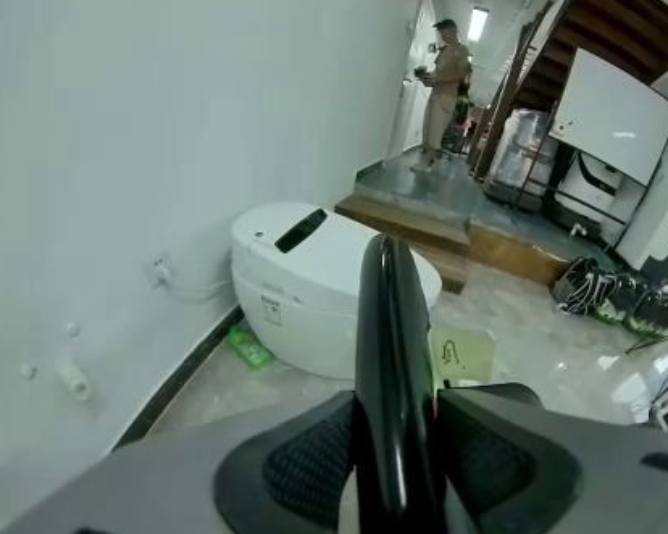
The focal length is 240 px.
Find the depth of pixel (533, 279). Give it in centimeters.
155.7 centimeters

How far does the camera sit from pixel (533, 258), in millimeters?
1493 millimeters

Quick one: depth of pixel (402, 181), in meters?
2.308 meters

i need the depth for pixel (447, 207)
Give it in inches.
73.2 inches

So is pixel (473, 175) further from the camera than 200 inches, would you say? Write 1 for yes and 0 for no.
0

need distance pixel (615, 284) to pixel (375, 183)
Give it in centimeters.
218.5 centimeters

